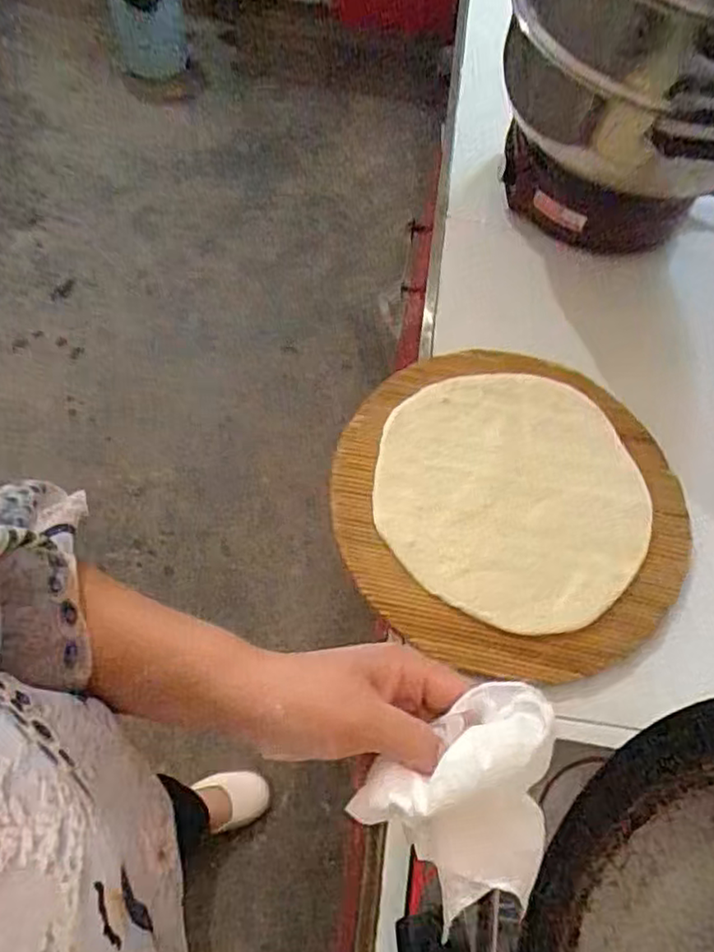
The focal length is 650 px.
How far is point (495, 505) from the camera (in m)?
0.67
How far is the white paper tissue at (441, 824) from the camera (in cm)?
29.7
